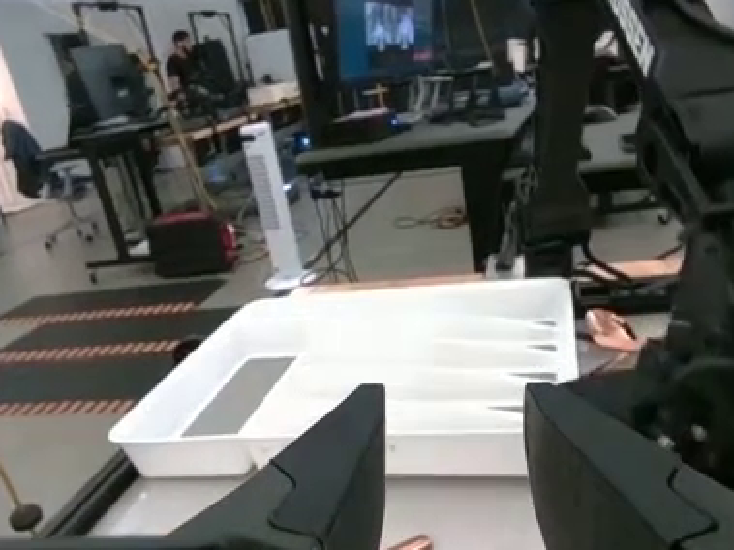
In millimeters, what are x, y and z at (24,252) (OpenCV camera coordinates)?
(-2930, -185, 5568)

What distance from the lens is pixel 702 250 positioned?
28.2cm

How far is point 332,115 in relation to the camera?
1.370 metres

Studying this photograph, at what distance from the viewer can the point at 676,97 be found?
0.301 metres

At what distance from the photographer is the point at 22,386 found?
2989mm

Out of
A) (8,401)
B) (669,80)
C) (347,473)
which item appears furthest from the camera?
(8,401)

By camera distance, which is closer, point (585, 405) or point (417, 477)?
point (585, 405)

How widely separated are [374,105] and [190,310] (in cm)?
241.3

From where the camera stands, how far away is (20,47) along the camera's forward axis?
5815mm

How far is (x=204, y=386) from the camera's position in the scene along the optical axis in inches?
26.10

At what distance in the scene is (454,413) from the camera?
1.670ft

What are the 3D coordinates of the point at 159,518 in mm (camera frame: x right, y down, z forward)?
(-165, 194, 501)

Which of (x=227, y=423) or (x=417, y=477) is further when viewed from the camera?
(x=227, y=423)

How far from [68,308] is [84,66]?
147.4 cm

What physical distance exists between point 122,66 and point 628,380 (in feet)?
14.570

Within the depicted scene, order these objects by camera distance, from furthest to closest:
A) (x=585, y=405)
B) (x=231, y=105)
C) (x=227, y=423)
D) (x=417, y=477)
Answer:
(x=231, y=105) > (x=227, y=423) > (x=417, y=477) > (x=585, y=405)

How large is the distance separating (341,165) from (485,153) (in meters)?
0.304

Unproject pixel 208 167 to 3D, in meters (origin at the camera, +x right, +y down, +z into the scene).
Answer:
(-1.241, -0.842, 5.075)

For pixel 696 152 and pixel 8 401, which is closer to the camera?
pixel 696 152

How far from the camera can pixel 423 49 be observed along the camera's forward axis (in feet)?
5.508

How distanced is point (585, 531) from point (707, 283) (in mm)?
241

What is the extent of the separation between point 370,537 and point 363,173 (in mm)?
1267

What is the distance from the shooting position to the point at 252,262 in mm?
4223
